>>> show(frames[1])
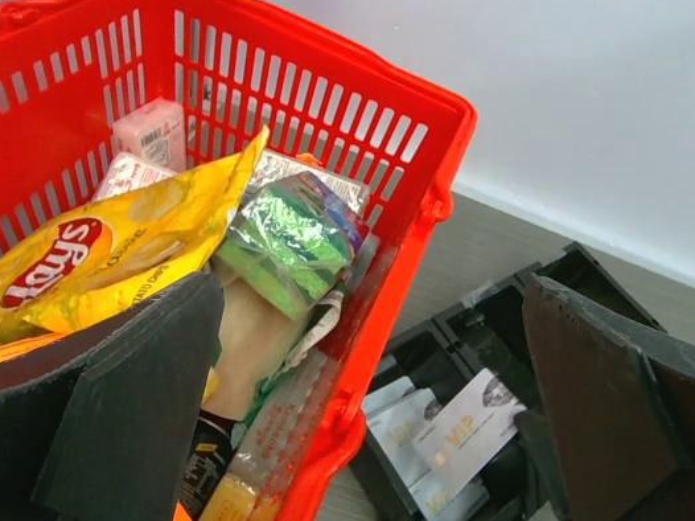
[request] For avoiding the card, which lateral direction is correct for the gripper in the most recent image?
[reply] Left.
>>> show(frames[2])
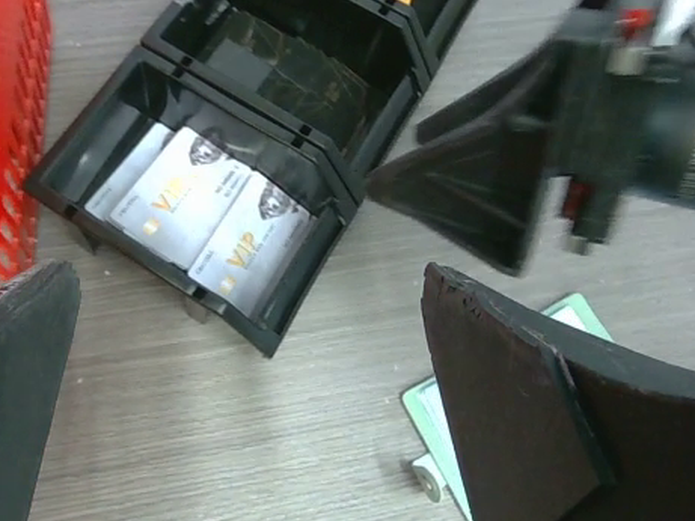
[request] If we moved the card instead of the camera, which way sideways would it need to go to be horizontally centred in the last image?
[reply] Right.
